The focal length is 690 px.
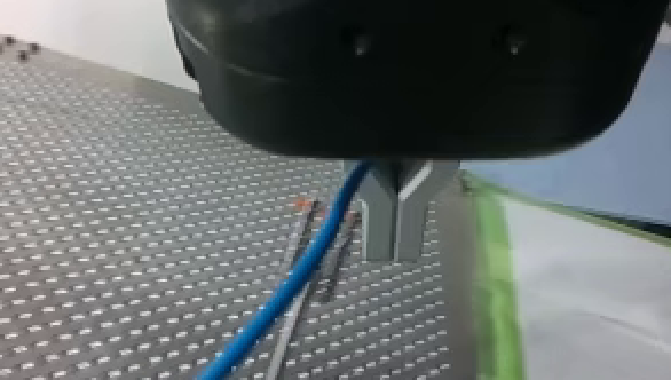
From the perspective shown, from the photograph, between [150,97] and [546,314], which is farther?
[150,97]

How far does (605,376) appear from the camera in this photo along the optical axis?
601mm

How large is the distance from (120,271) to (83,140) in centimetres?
19.8

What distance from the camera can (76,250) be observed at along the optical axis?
534 millimetres

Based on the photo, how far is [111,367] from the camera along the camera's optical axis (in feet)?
1.47

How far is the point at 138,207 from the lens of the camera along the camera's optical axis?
606 mm

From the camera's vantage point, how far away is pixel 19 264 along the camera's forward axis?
503mm

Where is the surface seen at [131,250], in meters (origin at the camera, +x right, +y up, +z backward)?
(-0.162, -0.048, -0.555)

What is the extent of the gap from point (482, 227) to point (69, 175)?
41.9cm

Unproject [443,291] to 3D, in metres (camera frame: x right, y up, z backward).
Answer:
(0.097, -0.092, -0.624)

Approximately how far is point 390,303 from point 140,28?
33.51 inches

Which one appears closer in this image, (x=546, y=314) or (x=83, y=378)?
(x=83, y=378)

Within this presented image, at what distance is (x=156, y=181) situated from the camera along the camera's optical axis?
0.65 m

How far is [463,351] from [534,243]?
241 mm

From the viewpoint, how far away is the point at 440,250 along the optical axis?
0.69 meters

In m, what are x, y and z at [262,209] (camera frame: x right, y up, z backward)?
(-0.069, -0.018, -0.657)

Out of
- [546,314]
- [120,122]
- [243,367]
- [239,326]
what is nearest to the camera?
[243,367]

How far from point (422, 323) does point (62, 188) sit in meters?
0.33

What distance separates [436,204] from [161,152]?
0.30m

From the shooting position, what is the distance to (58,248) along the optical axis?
0.53 meters

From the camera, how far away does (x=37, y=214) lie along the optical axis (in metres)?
0.56

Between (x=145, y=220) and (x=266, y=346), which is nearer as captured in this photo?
(x=266, y=346)

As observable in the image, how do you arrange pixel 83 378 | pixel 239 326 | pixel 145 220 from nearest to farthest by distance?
pixel 83 378 < pixel 239 326 < pixel 145 220
